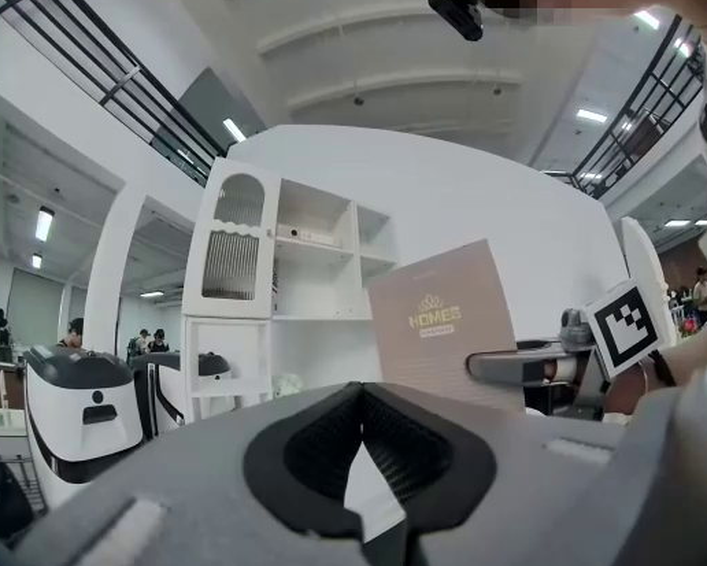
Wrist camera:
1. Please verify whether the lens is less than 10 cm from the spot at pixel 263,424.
Yes
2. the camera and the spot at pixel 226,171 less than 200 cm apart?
Yes
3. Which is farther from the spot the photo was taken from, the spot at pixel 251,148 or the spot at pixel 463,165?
The spot at pixel 251,148
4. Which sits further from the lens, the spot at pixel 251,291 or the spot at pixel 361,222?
The spot at pixel 361,222
